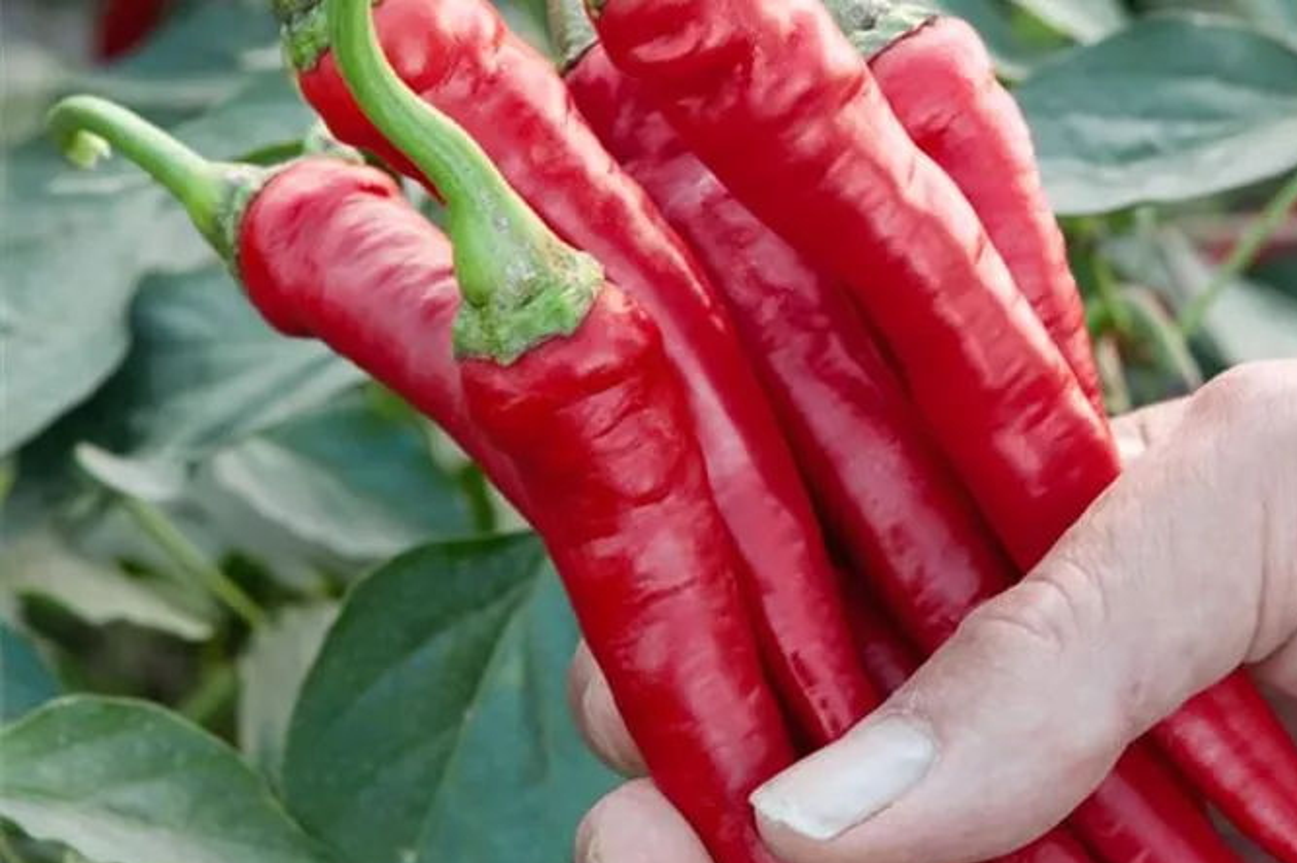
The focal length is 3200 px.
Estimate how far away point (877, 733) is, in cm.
35.4
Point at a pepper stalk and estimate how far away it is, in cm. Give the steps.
Position in the image: (162, 164)
Opposite edges: (53, 107), (244, 210)
Size in pixels = √((244 - 53)² + (210 - 107)²) = 217 px
True size ≈ 2.5 cm
Depth = focal length × true size / size in pixels = 3200 × 2.5 / 217 = 36.9 cm
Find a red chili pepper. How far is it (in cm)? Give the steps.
Position in the image: (321, 261)
Opposite edges: (72, 98), (527, 510)
Size in pixels = √((527 - 72)² + (510 - 98)²) = 614 px
True size ≈ 6.9 cm
Depth = focal length × true size / size in pixels = 3200 × 6.9 / 614 = 36.0 cm
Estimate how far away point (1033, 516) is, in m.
0.366
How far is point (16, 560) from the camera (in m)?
0.488
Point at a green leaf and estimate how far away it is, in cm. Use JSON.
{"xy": [1171, 115], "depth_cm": 44.6}
